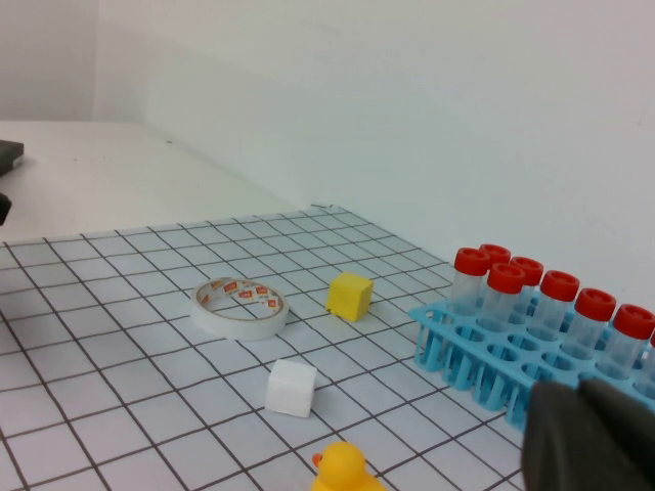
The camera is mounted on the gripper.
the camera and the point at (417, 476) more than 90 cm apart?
No.
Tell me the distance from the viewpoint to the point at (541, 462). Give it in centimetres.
10.4 cm.
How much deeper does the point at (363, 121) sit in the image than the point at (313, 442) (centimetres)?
46.0 cm.
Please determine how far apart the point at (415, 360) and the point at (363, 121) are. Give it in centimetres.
44.2 cm.
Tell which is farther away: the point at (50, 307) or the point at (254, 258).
The point at (254, 258).
